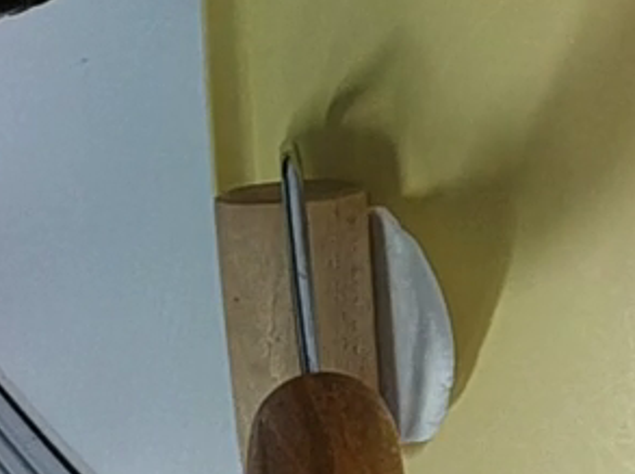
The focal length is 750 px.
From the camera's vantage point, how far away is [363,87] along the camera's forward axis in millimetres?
194

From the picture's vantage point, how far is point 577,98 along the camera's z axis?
0.16 meters

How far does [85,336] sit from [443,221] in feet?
0.64

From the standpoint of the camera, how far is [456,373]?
0.20 meters

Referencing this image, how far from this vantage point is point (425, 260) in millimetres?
185

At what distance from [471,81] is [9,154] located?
0.760ft

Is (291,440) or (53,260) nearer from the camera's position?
(291,440)

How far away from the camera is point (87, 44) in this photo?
265 millimetres

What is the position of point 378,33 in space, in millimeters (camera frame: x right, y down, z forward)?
(16, -52, 187)

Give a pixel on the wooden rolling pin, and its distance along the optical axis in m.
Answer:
[341, 278], 0.177 m

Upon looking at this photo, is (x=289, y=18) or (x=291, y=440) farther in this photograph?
(x=289, y=18)

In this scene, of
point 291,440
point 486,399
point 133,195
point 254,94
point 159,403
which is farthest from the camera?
point 159,403

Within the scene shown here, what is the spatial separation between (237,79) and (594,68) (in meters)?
0.11

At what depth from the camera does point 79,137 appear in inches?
11.17

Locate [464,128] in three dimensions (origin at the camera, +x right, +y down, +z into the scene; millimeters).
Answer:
(36, -26, 180)

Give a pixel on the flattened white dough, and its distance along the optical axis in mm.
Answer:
(417, 321), 186 mm

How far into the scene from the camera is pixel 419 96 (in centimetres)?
18.5

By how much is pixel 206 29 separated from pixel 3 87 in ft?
0.47

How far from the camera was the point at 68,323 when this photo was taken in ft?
1.07
